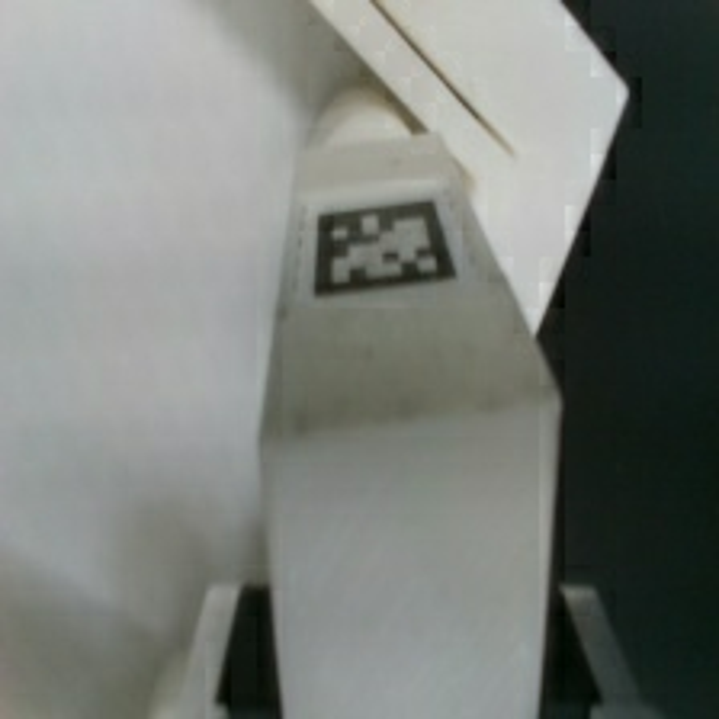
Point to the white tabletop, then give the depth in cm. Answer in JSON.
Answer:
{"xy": [129, 322], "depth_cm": 14.6}

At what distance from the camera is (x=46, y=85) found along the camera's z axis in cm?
13.0

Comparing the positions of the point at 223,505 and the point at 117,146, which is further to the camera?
the point at 223,505

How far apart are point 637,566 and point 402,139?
137 millimetres

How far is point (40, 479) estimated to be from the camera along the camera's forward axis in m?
0.153

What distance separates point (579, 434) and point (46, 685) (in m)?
0.185

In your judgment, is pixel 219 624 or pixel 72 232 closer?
pixel 219 624

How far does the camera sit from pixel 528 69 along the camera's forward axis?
0.116 meters

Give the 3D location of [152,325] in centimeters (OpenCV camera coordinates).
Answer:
(-6.1, -0.5, 14.6)

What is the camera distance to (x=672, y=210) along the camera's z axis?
6.28 inches

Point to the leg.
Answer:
[402, 386]

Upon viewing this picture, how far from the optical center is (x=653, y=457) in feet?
0.588

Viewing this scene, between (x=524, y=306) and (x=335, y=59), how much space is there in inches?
2.44

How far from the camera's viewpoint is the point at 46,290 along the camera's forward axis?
0.463 feet

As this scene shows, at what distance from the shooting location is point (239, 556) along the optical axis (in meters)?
0.167

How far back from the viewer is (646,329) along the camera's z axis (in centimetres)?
16.8

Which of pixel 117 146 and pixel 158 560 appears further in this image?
pixel 158 560

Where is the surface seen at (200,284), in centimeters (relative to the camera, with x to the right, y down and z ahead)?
(-4.7, -1.1, 14.5)

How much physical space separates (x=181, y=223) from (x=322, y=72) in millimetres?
46
